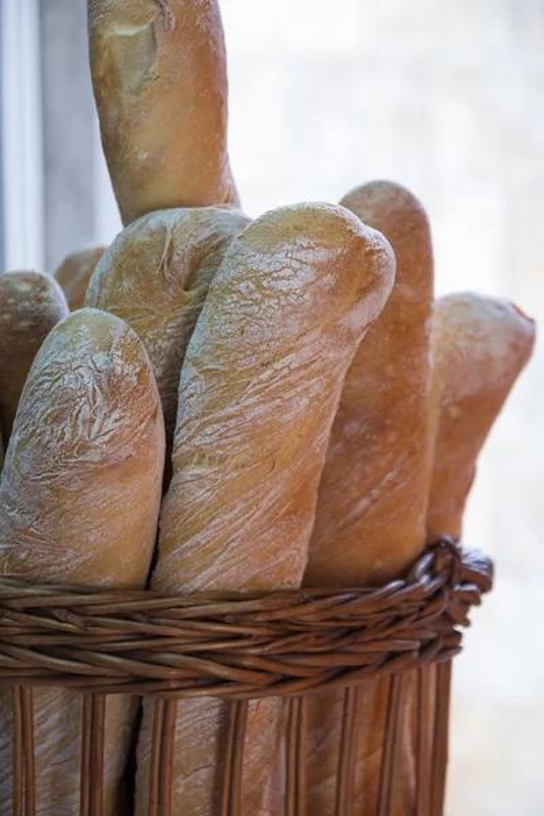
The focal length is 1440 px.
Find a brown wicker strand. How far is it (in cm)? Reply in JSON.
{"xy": [441, 736], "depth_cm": 93.4}
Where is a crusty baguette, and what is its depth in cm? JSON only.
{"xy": [471, 393], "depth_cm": 99.4}
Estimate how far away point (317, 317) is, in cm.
83.9
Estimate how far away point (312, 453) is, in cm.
85.7
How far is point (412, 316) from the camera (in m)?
0.951
